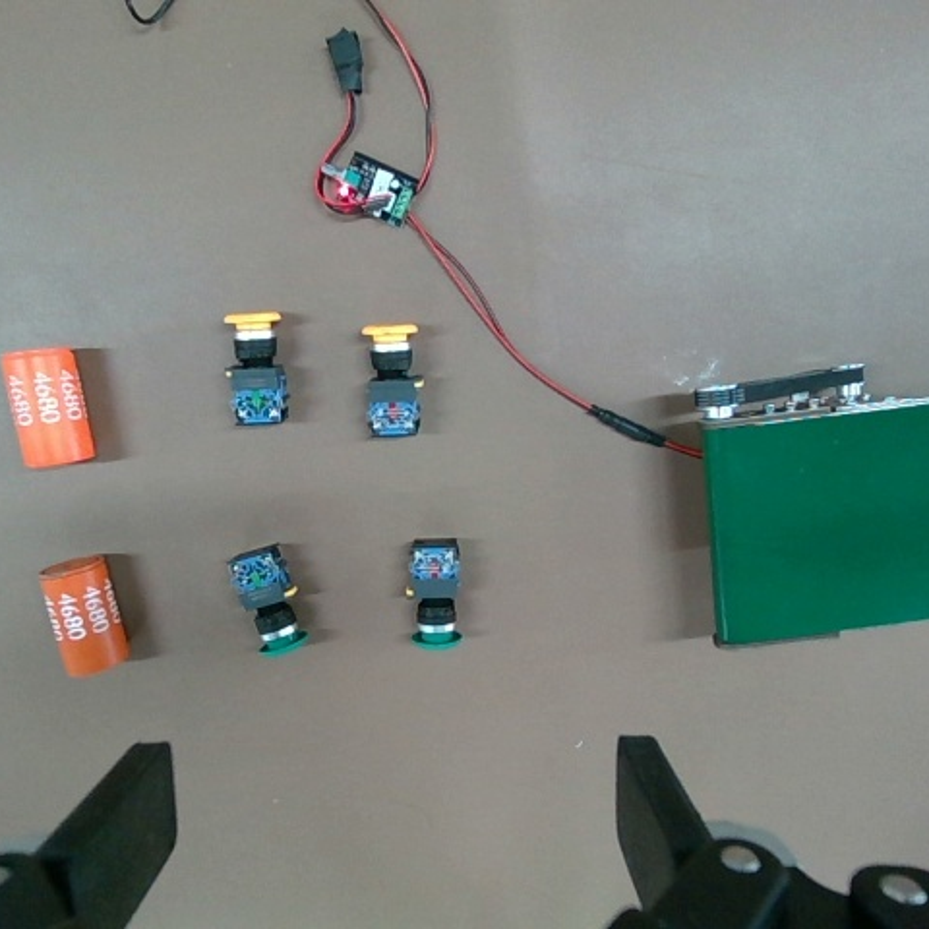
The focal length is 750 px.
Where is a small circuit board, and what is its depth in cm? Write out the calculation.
Location: (370, 179)
Endpoints: (345, 175), (409, 204)
Span in the image = sqrt((409 - 345)**2 + (204 - 175)**2) = 70 px
Physical span ~ 4.8 cm
Distance = focal length * physical span / span in the image = 750 * 4.8 / 70 = 51.4 cm
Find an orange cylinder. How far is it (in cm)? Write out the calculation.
Location: (39, 376)
Endpoints: (35, 349), (59, 462)
Span in the image = sqrt((59 - 35)**2 + (462 - 349)**2) = 116 px
Physical span ~ 7.9 cm
Distance = focal length * physical span / span in the image = 750 * 7.9 / 116 = 51.1 cm
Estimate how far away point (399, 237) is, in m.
0.53
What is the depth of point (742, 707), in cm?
59.0
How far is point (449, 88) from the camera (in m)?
0.51
